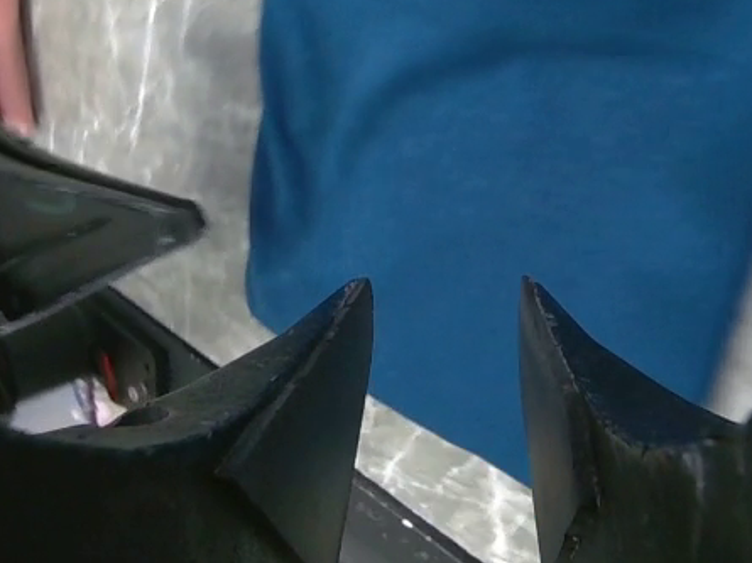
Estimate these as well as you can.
How far should the hand move laterally to line up with the blue cloth at pixel x=548, y=24?
A: 1.2 inches to the right B: 1.2 inches to the left
A
The blue cloth at pixel x=548, y=24: still ahead of the fingertips after they advance 1 inch in the direction they face?
A: Yes B: No
A
